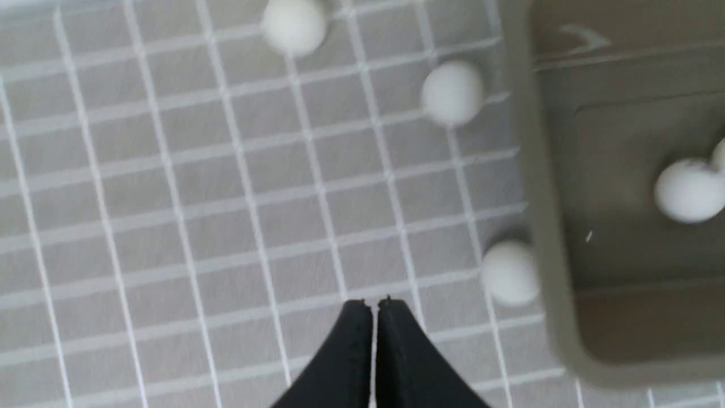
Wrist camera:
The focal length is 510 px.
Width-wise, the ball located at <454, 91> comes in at 39 millimetres.
